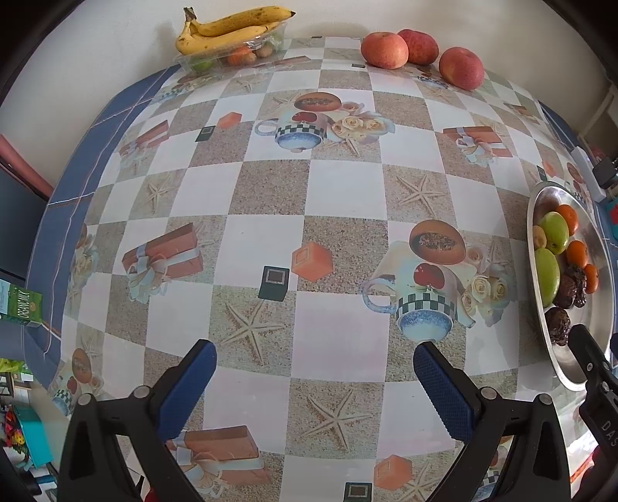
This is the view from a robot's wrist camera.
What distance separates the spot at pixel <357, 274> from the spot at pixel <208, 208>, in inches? Around 5.5in.
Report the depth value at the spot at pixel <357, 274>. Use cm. About 16.8cm from the camera.
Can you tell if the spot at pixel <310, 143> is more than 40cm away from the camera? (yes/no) no
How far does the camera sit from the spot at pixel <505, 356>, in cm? I'd say 14.2cm.
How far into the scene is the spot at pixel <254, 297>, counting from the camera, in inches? Estimated at 6.6in.
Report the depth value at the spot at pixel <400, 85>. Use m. 0.223m from the camera.
